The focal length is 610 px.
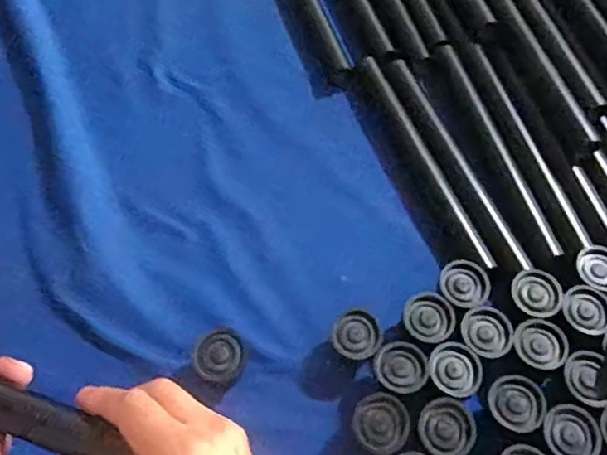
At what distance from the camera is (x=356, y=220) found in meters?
0.493

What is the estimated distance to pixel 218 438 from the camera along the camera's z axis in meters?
0.326

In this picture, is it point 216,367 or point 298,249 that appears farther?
point 298,249

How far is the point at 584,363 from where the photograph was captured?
416 millimetres

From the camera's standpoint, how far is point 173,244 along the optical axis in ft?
1.591

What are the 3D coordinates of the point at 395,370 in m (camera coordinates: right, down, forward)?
(0.060, 0.093, 0.409)

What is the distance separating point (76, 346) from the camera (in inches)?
17.93

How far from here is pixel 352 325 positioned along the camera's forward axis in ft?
1.400

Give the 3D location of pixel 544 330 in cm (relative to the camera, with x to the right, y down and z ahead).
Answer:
(16.5, 7.0, 42.5)

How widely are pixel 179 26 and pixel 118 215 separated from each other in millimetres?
214

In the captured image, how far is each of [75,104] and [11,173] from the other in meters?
0.079

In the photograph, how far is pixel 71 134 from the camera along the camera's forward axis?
51.2 cm

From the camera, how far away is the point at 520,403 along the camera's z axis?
404 millimetres

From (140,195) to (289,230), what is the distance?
0.124 m

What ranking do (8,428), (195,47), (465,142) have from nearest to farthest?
1. (8,428)
2. (465,142)
3. (195,47)

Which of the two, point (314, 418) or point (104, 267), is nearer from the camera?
point (314, 418)

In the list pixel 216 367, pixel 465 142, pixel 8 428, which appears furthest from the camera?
pixel 465 142

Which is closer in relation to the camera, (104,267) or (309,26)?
(104,267)

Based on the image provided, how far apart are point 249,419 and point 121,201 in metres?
0.198

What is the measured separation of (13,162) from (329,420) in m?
0.324

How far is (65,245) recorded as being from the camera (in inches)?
18.84

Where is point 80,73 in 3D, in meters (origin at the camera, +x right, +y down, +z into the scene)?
(-0.199, -0.138, 0.541)

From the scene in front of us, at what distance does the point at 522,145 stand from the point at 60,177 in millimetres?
384
